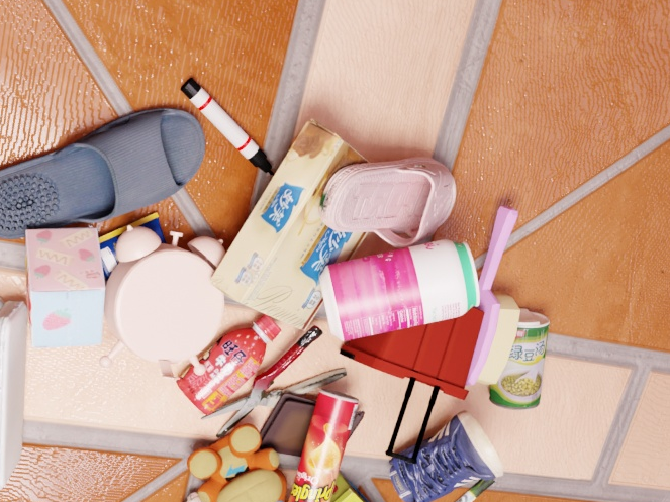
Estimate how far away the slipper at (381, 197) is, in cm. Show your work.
Opposite edges: (321, 208), (456, 193)
True size parallel to the image plane ≈ 15.3 cm
Size in the image = sqrt((456 - 321)^2 + (208 - 193)^2) = 136 px
Focal length ≈ 930 px
Depth = focal length * true size / size in the image = 930 * 15.3 / 136 = 104.6 cm
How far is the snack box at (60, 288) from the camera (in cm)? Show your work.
Opposite edges: (63, 227), (69, 347)
True size parallel to the image plane ≈ 13.0 cm
Size in the image = sqrt((69 - 63)^2 + (347 - 227)^2) = 120 px
Depth = focal length * true size / size in the image = 930 * 13.0 / 120 = 100.8 cm
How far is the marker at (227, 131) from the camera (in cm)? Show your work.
Opposite edges: (185, 82), (272, 173)
True size parallel to the image plane ≈ 14.2 cm
Size in the image = sqrt((272 - 185)^2 + (173 - 82)^2) = 126 px
Depth = focal length * true size / size in the image = 930 * 14.2 / 126 = 104.8 cm
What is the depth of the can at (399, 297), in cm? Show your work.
Opposite edges: (324, 305), (475, 273)
True size parallel to the image plane ≈ 17.4 cm
Size in the image = sqrt((475 - 324)^2 + (305 - 273)^2) = 154 px
Depth = focal length * true size / size in the image = 930 * 17.4 / 154 = 105.1 cm
